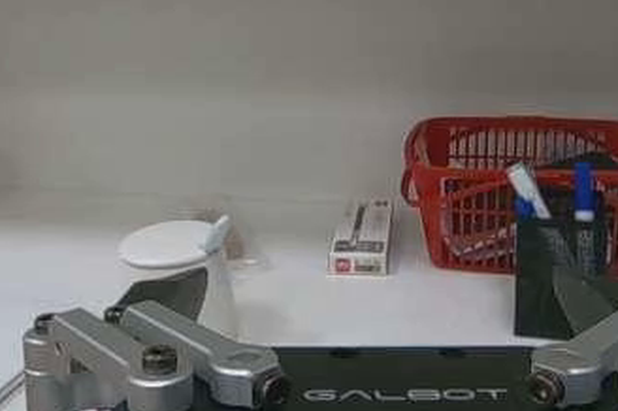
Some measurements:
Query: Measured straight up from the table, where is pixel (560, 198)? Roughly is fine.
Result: It's 10 cm up.
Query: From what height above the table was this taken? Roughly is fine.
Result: The camera is at 35 cm.
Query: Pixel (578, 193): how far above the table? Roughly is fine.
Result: Its height is 11 cm.
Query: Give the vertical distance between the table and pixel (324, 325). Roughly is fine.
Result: Its height is 0 cm.
